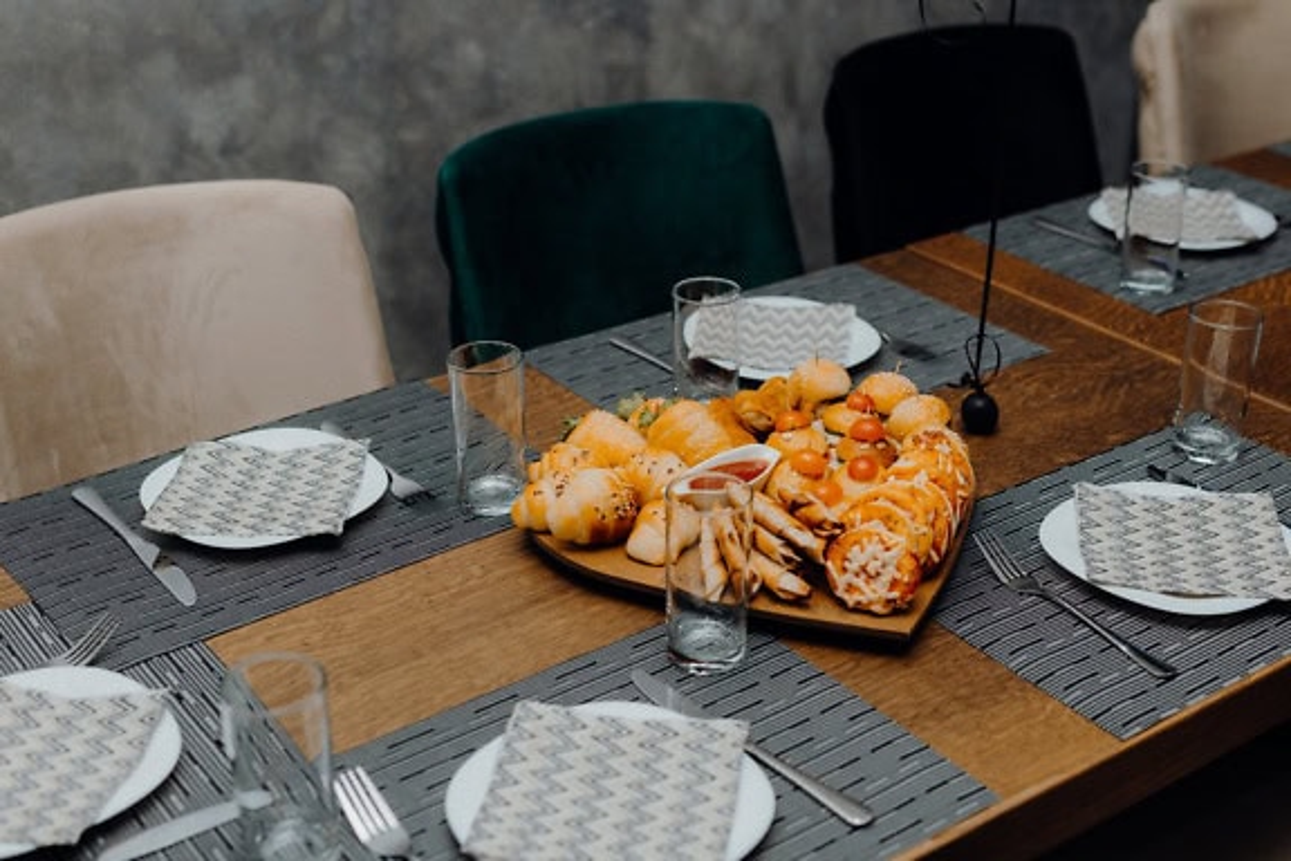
Q: Estimate the true distance between the white ceramic plate at pixel (272, 445) and the silver knife at pixel (758, 752). In meters, please. Answer in a sentence.
A: My estimate is 0.59 m.
Q: depth of the silver fork at pixel (1045, 593)
In meters, please. Tell me briefly.
A: Maybe 1.81 m.
Q: In this picture, how far from the camera is the white ceramic plate at pixel (272, 445) (meters)? Tell me briefly.
A: Roughly 2.04 m.
Q: So how far away from us is the spot at (514, 559) in this picture (meters)? Answer in a sentence.
A: It's about 1.87 m away.
Q: Give me the range from the camera to the plate with napkin at pixel (261, 487). In meters, please. Answer in a sentence.
A: That's 1.95 m.
Q: What's the z-distance of the silver knife at pixel (758, 752) from the camera (meters)? Tell me briefly.
A: Roughly 1.64 m.
Q: depth from camera for the spot at (1180, 429)
In meters, please. Answer in a sentence.
A: I'd say 2.04 m.
Q: Give the depth of the spot at (68, 319) relative to the camera. In meters, please. Tell me briefly.
A: Roughly 2.20 m from the viewpoint.
